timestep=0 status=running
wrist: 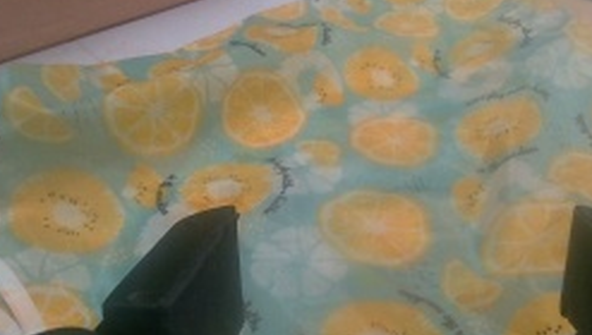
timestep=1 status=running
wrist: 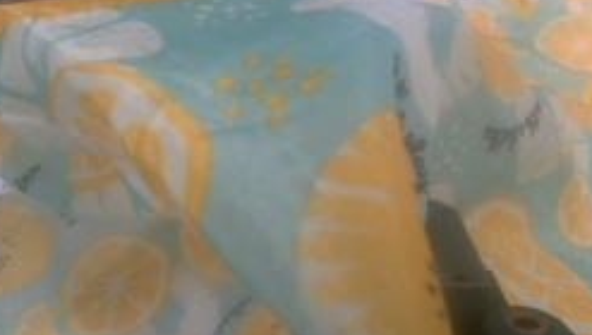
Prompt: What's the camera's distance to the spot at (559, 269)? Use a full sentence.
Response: From the viewpoint of this photo, the spot at (559, 269) is 7.6 inches away.

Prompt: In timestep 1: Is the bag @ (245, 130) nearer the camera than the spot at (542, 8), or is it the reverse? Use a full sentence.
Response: When the bag @ (245, 130) and the spot at (542, 8) are compared by distance to the camera, the closer is the bag @ (245, 130).

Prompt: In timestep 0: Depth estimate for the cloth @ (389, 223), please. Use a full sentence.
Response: The range from the camera to the cloth @ (389, 223) is 9.7 inches.

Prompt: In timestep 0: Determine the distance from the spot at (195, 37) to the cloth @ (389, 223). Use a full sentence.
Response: The 3D distance between the spot at (195, 37) and the cloth @ (389, 223) comes to 9.4 inches.

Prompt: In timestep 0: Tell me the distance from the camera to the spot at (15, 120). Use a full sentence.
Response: The camera sees the spot at (15, 120) at a depth of 10.8 inches.

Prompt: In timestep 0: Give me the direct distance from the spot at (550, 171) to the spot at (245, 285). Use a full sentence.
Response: The spot at (550, 171) and the spot at (245, 285) are 6.6 inches apart.

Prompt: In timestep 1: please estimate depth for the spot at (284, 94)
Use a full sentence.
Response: The distance from the camera to the spot at (284, 94) is 3.7 inches.

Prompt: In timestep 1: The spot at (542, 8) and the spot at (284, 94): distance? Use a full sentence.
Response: In the real scene, the spot at (542, 8) and the spot at (284, 94) are separated by 9.9 inches, point to point.

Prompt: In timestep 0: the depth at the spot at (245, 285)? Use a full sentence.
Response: The distance from the camera to the spot at (245, 285) is 8.7 inches.

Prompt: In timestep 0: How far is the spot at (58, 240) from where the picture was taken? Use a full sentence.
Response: The scene depth at the spot at (58, 240) is 10.0 inches.

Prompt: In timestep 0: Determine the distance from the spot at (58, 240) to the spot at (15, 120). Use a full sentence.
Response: The spot at (58, 240) and the spot at (15, 120) are 2.6 inches apart.

